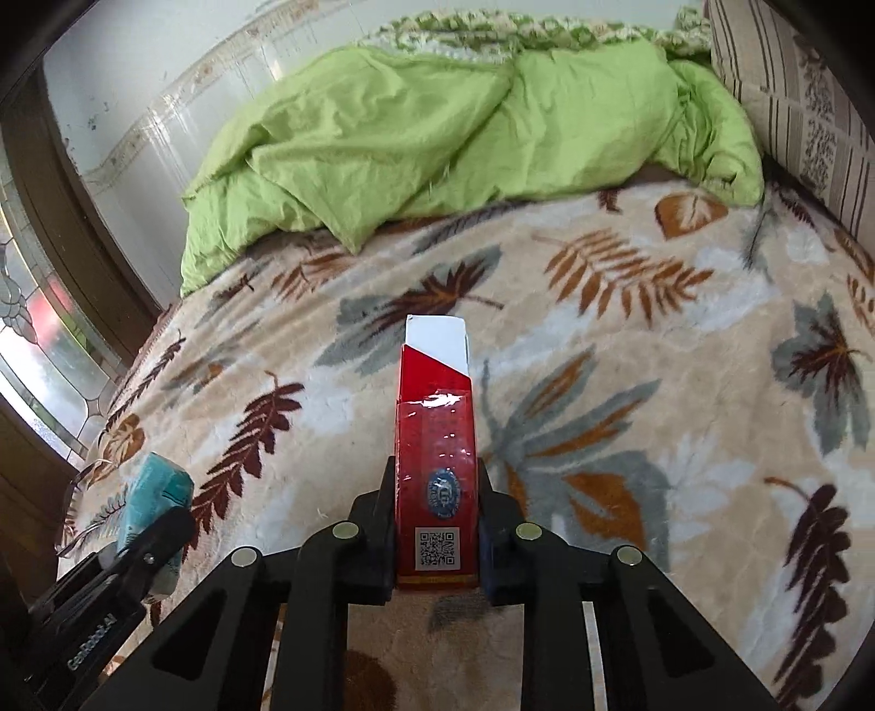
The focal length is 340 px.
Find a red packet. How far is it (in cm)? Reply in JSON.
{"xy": [436, 455], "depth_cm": 9.4}
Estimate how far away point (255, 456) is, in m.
0.218
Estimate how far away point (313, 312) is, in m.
0.324
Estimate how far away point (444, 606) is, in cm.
12.6
